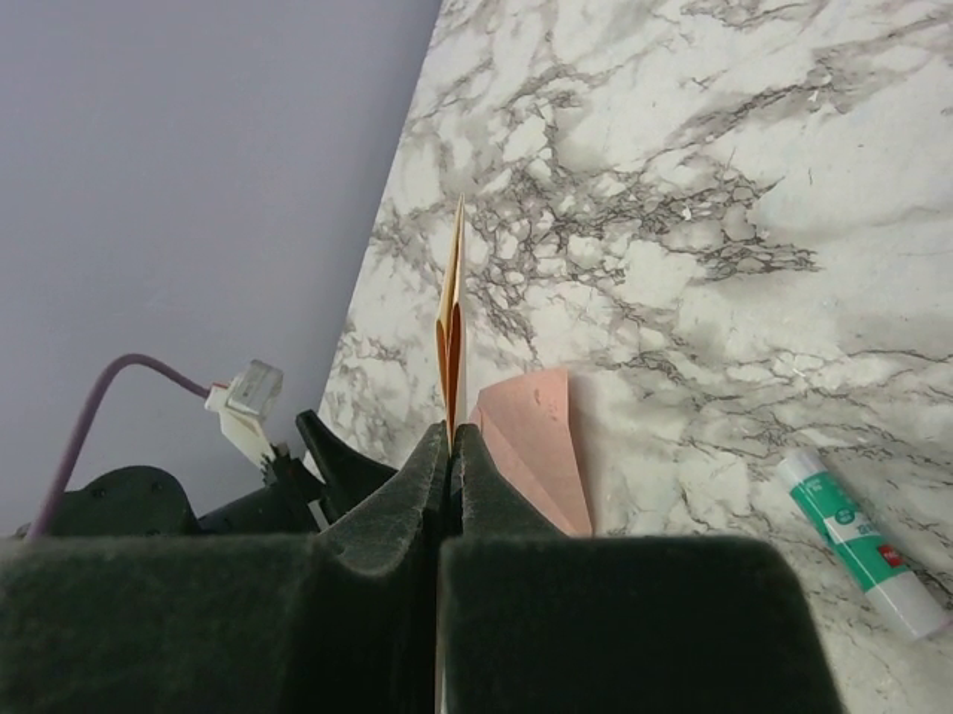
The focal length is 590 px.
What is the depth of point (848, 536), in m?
0.23
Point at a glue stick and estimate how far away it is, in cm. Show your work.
Position in the image: (861, 543)
Edge pixels: (839, 560), (878, 530)
Apparent span = sqrt((878 - 839)^2 + (560 - 530)^2) = 49 px
Real span: about 2.0 cm
Depth = focal length * real span / apparent span = 590 * 2.0 / 49 = 24.1 cm
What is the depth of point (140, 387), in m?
0.68
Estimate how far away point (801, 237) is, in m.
0.29
